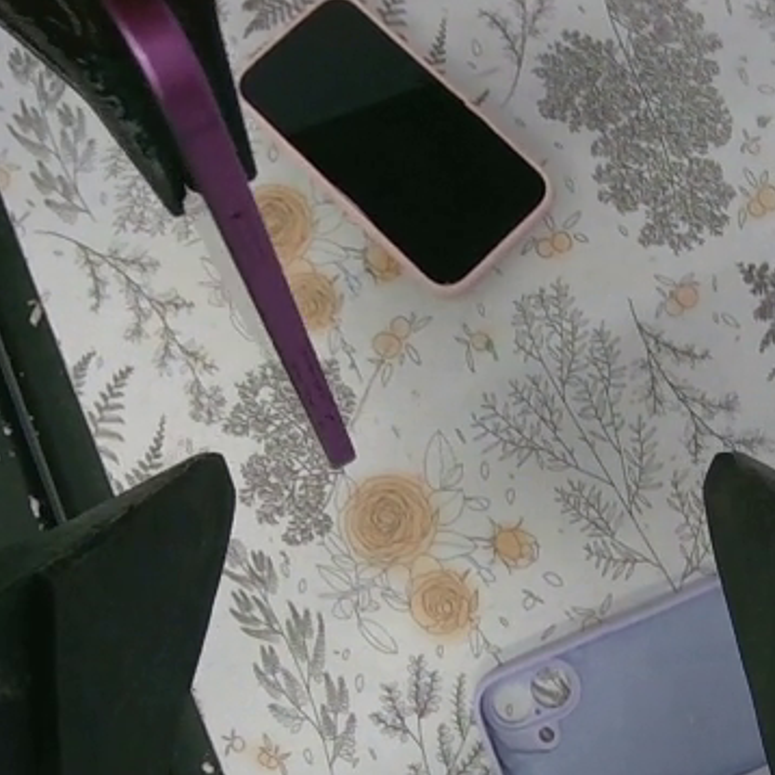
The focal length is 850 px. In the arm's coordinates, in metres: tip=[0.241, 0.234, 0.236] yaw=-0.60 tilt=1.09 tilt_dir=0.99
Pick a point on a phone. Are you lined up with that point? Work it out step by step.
Phone: at (416, 165)
Where the gripper would land, going straight down: (490, 525)
Offset right in the picture: about -0.031 m
Offset up in the picture: about 0.158 m
Picture right, in the arm's axes = (cos(yaw), sin(yaw)) = (cos(-0.60), sin(-0.60)) = (0.825, -0.565)
Picture up, in the arm's axes = (-sin(yaw), cos(yaw)) = (0.565, 0.825)
Move = offset right * picture right + offset up * picture up = -0.031 * (0.825, -0.565) + 0.158 * (0.565, 0.825) = (0.064, 0.148) m
Goal = tip + move = (0.241, 0.234) + (0.064, 0.148) = (0.305, 0.382) m
Length of the move = sqrt(0.064^2 + 0.148^2) = 0.161 m
Lined up (within 0.02 m)? 0.161 >= 0.02, so no
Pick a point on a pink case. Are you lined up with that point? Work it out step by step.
Pink case: at (356, 213)
Where the gripper would land, going straight down: (490, 525)
Offset right in the picture: about -0.059 m
Offset up in the picture: about 0.137 m
Picture right, in the arm's axes = (cos(yaw), sin(yaw)) = (cos(-0.60), sin(-0.60)) = (0.825, -0.565)
Picture up, in the arm's axes = (-sin(yaw), cos(yaw)) = (0.565, 0.825)
Move = offset right * picture right + offset up * picture up = -0.059 * (0.825, -0.565) + 0.137 * (0.565, 0.825) = (0.029, 0.146) m
Goal = tip + move = (0.241, 0.234) + (0.029, 0.146) = (0.270, 0.380) m
Length of the move = sqrt(0.029^2 + 0.146^2) = 0.149 m
Lined up (within 0.02 m)? 0.149 >= 0.02, so no
